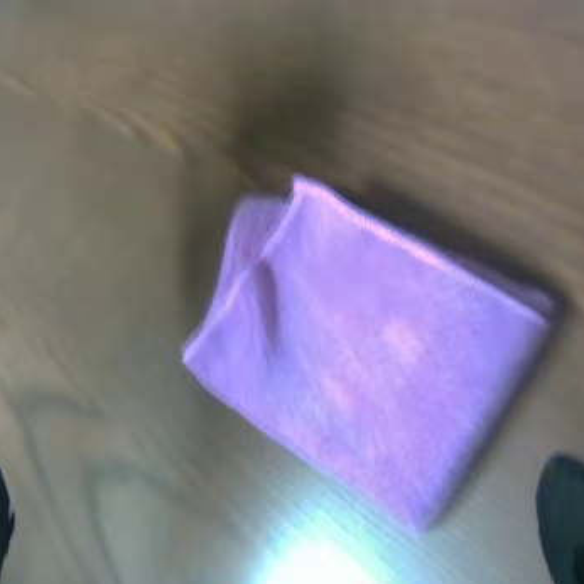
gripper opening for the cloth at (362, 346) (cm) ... 11.1
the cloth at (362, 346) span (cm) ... 15.5
